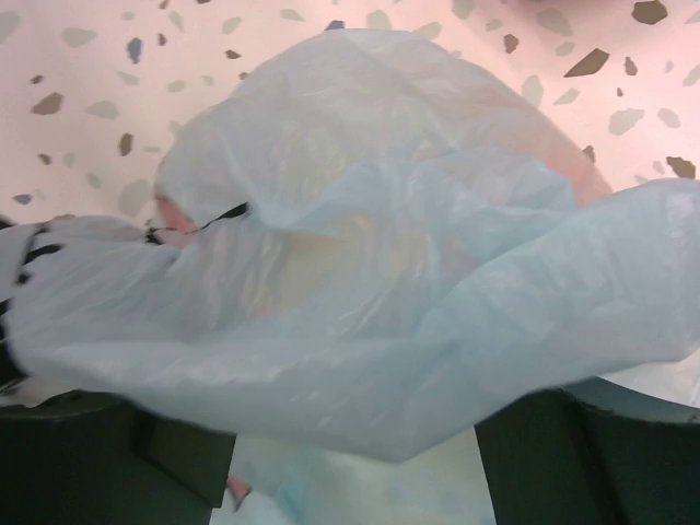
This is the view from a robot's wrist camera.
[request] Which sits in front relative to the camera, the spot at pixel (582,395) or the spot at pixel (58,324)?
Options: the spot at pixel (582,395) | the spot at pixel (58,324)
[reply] the spot at pixel (582,395)
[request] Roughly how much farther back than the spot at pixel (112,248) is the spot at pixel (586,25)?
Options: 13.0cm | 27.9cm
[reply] 13.0cm
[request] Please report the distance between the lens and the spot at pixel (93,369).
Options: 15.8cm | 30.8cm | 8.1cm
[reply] 8.1cm
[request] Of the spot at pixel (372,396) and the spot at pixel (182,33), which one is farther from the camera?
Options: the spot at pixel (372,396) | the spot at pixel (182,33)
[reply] the spot at pixel (182,33)
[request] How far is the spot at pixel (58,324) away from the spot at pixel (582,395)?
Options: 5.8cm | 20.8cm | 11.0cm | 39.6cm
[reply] 11.0cm
